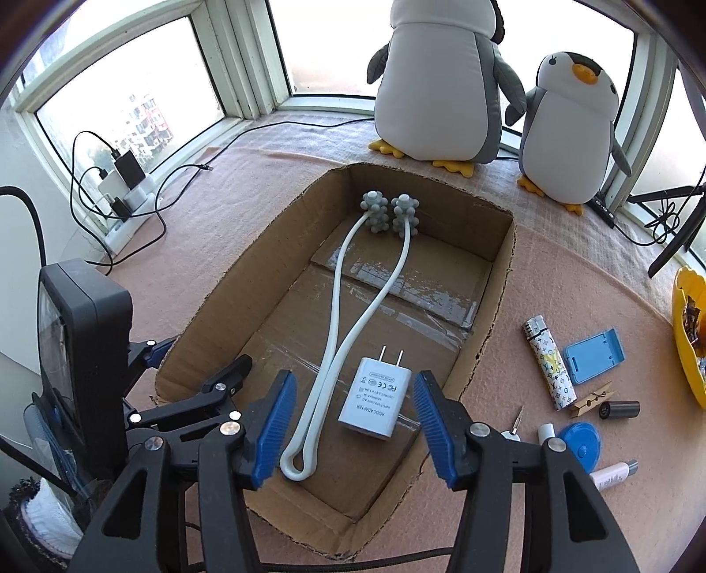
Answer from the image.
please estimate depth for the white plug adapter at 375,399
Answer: about 161 mm
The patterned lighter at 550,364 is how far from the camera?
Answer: about 174 mm
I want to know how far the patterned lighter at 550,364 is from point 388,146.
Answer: about 334 mm
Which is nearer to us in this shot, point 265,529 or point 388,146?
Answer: point 265,529
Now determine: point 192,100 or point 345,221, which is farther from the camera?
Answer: point 192,100
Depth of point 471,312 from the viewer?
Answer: about 206 mm
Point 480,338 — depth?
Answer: about 150 mm
